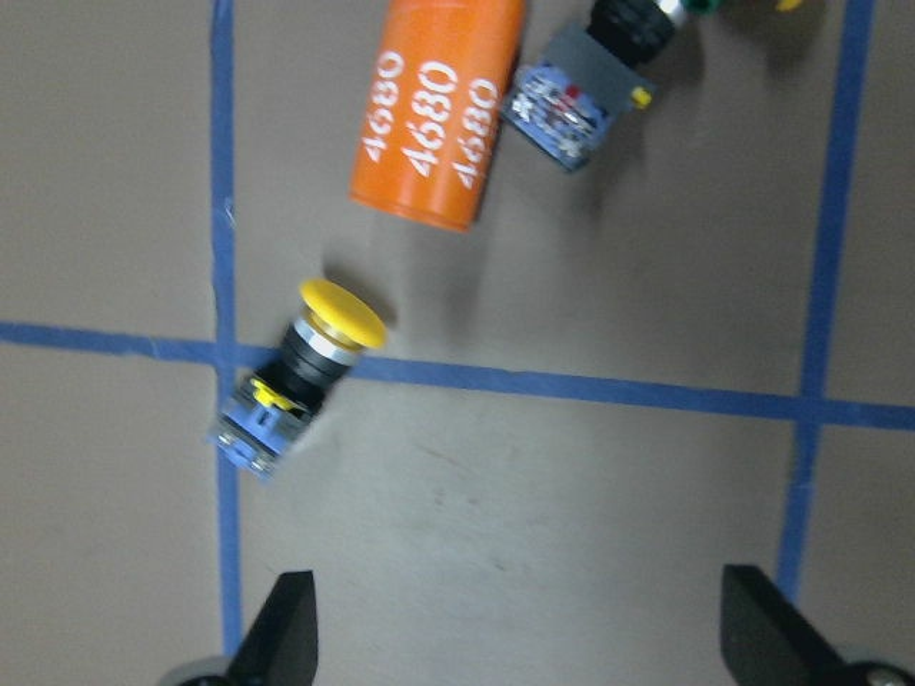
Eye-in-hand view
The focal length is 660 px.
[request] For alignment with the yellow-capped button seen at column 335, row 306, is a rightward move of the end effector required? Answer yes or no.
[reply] no
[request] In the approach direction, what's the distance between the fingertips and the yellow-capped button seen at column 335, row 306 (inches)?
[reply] approximately 3.6 in
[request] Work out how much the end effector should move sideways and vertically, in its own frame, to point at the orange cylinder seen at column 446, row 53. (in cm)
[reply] 1.8 cm to the left, then 14.3 cm up
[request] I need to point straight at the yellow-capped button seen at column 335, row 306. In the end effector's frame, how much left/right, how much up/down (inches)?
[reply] 2.4 in to the left, then 2.4 in up
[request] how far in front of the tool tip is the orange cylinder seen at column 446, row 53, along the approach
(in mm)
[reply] approximately 64 mm
